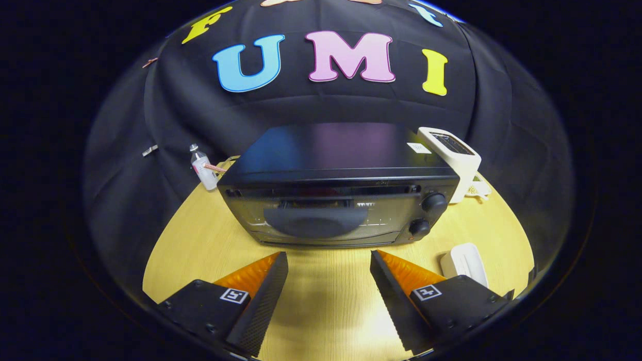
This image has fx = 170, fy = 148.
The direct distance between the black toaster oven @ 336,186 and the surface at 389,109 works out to 0.69 m.
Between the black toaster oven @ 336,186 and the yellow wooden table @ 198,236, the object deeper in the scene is the yellow wooden table.
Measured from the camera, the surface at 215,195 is 0.47 m away.
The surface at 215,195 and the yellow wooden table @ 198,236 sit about 0.18 m from each other.
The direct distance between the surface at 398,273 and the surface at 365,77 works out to 0.77 m.
